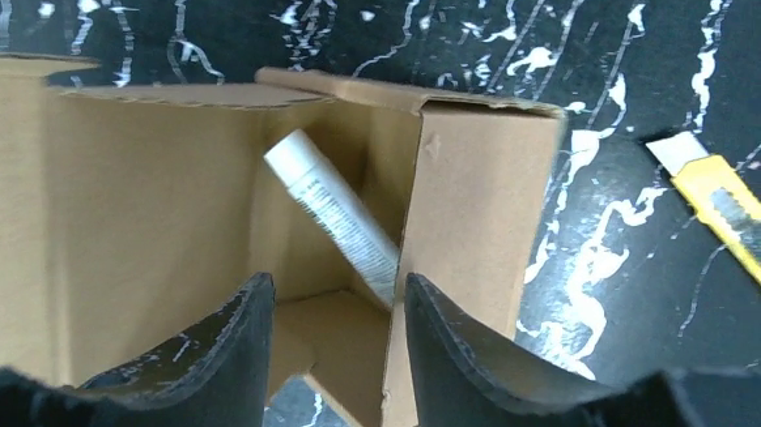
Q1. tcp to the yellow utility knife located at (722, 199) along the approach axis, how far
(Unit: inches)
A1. 3.3 inches.

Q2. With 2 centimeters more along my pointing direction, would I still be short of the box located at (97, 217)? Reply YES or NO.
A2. NO.

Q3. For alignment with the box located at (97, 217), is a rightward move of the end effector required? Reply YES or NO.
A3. NO.

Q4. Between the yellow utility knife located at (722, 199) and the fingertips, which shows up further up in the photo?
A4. The yellow utility knife located at (722, 199).

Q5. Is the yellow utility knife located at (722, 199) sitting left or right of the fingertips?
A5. Right.

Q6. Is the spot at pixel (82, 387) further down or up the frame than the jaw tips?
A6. Down.

